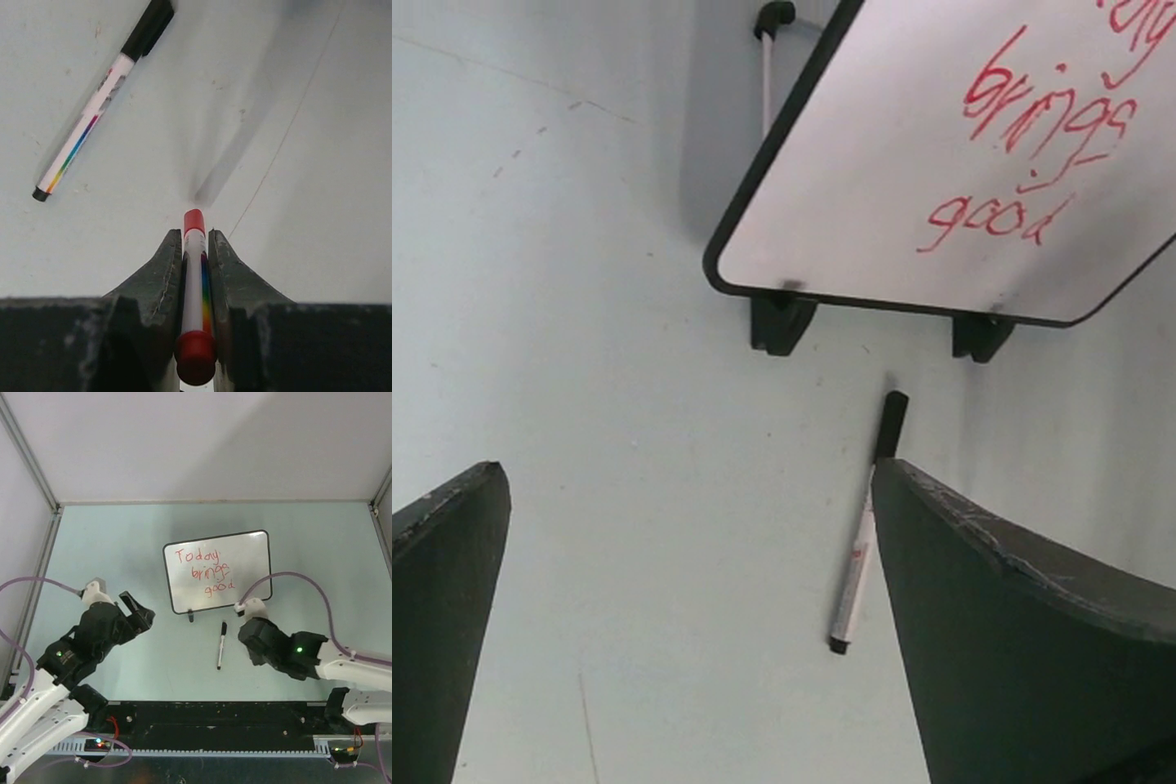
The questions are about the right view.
Which sits in front relative to the camera, the board located at 997,163 or pixel 878,75?
pixel 878,75
At what distance from the camera does pixel 972,190 appear, in inches?
12.8
Could you check which is nearer to the camera, pixel 1083,133 or pixel 510,620?
pixel 510,620
